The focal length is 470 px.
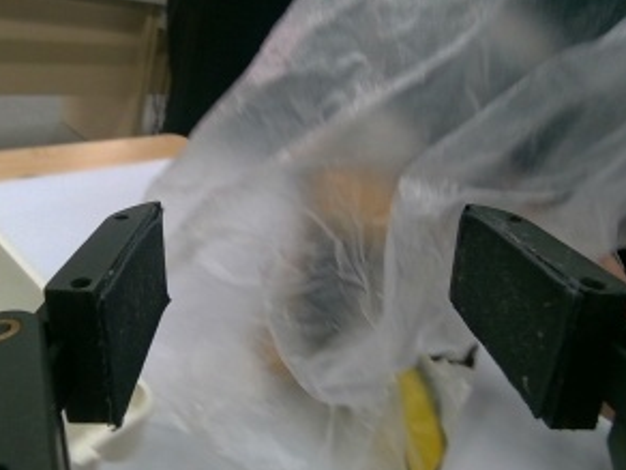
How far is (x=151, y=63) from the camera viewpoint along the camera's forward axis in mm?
1727

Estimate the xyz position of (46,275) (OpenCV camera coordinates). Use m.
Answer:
(-0.185, 0.028, 0.305)

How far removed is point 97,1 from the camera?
4.806 ft

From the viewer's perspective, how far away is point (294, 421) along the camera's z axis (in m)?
0.245

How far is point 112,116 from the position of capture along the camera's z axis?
6.278ft

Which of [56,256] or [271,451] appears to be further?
[56,256]

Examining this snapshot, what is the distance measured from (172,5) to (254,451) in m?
1.503

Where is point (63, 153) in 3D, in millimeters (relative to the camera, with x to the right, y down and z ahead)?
(-280, -91, 493)

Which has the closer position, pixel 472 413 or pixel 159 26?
pixel 472 413

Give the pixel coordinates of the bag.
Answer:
(453, 108)

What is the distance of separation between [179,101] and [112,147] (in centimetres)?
105.0

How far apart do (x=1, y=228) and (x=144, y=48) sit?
1.598 m

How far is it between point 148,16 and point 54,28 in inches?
14.37

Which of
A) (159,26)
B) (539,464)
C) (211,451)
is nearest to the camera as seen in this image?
(211,451)

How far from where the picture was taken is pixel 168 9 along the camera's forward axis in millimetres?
1427

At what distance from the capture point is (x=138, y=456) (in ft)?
0.737

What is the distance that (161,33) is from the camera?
1.670m

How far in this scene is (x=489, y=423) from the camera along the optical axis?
324mm
